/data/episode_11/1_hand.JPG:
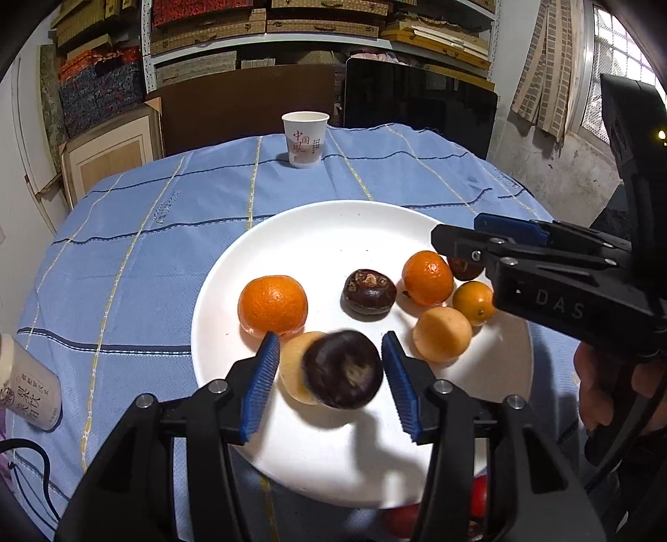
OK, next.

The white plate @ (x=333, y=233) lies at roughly 24.8 centimeters from the camera.
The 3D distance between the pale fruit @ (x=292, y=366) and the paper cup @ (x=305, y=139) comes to 33.0 centimeters.
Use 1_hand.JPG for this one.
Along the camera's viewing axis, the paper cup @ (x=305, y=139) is 34.3 centimeters out.
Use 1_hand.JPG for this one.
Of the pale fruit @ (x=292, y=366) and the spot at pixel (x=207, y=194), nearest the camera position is the pale fruit @ (x=292, y=366).
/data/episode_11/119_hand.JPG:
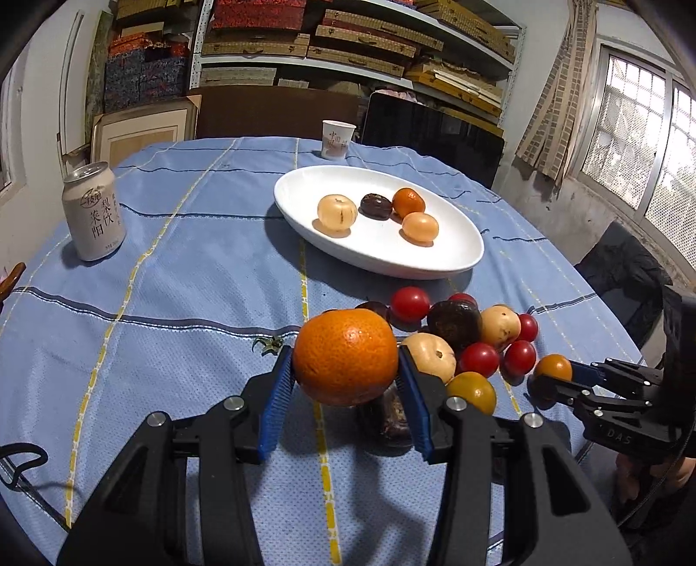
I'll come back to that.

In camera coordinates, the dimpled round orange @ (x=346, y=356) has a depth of 9.8 centimeters.
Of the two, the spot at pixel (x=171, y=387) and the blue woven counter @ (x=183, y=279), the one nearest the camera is the spot at pixel (x=171, y=387).
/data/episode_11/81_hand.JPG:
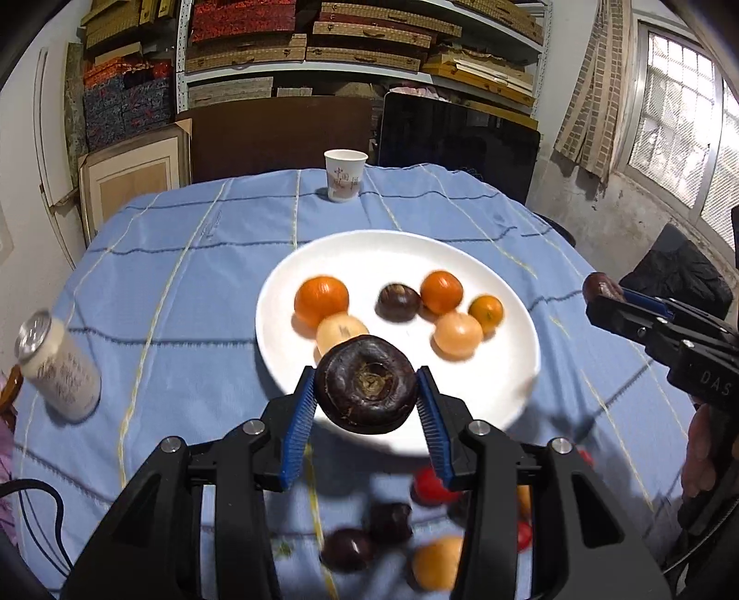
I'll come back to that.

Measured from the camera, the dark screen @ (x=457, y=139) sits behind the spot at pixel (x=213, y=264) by 86.4 centimeters.
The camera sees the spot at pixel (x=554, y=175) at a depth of 130.7 centimeters.
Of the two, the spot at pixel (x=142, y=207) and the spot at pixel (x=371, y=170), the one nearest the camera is the spot at pixel (x=142, y=207).
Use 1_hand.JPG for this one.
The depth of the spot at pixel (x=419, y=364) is 8.8 centimeters.
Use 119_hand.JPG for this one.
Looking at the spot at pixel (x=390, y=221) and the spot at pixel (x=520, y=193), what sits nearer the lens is the spot at pixel (x=390, y=221).
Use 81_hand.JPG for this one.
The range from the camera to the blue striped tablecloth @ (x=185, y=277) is 29.0 centimeters.
